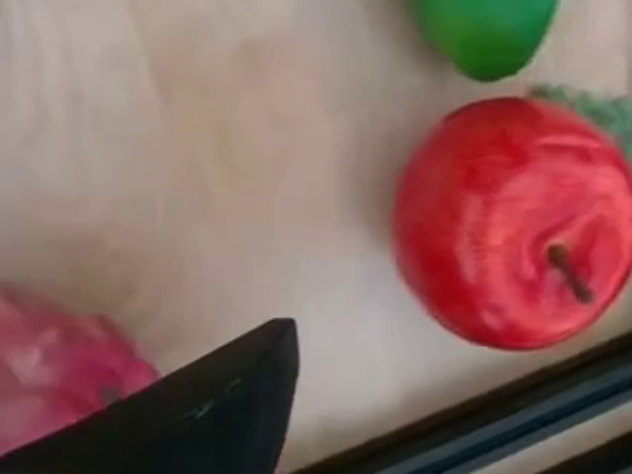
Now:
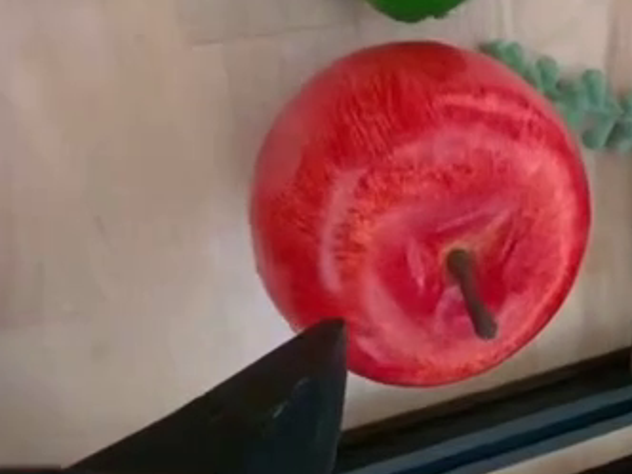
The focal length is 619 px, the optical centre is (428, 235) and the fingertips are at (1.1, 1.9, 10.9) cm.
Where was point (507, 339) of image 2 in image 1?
[595, 305]
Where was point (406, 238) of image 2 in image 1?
[521, 241]
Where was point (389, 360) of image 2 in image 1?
[514, 330]
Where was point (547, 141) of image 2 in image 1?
[609, 161]
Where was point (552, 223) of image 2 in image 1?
[618, 220]
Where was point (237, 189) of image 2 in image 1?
[365, 219]
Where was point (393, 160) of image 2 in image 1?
[509, 187]
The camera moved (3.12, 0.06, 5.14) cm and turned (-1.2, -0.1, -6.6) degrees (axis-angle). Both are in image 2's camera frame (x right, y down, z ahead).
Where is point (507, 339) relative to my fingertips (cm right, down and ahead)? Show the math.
Match in image 1: (595, 305)
Lens distortion: small
Without the rotation = (595, 305) rotated by (1.2, 0.1, 6.6) degrees = (587, 311)
Disparity in x = 587 - 507 = 80 px
Pixels from centre = 587 - 428 = 159 px
Depth = (focal length · move right - pixels from centre · move ahead) / disparity = (619 · 3.12 - 159 · 5.14) / 80 = (1931.28 - 817.26) / 80 = 1114.02 / 80 = 13.9 cm
Right of the camera = (x - centre x) · depth / focal length = (507 - 428) · 13.9 / 619 = 1.8 cm
Down from the camera = (y - centre y) · depth / focal length = (339 - 235) · 13.9 / 619 = 2.3 cm
From the fingertips = (right, down, depth) - fingertips = (1.8, 2.3, 13.9) - (1.1, 1.9, 10.9) = (0.7, 0.4, 3.0) cm
Between the fingers? no
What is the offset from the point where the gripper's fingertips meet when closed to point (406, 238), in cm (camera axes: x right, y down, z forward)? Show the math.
Match in image 1: (521, 241)
Lens distortion: small
Without the rotation = (521, 241) rotated by (1.2, 0.1, 6.6) degrees = (522, 239)
Disparity in x = 522 - 406 = 116 px
Pixels from centre = 522 - 428 = 94 px
Depth = (focal length · move right - pixels from centre · move ahead) / disparity = (619 · 3.12 - 94 · 5.14) / 116 = (1931.28 - 483.16) / 116 = 1448.12 / 116 = 12.5 cm
Right of the camera = (x - centre x) · depth / focal length = (406 - 428) · 12.5 / 619 = -0.4 cm
Down from the camera = (y - centre y) · depth / focal length = (238 - 235) · 12.5 / 619 = 0.1 cm
From the fingertips = (right, down, depth) - fingertips = (-0.4, 0.1, 12.5) - (1.1, 1.9, 10.9) = (-1.5, -1.8, 1.6) cm
Between the fingers? no
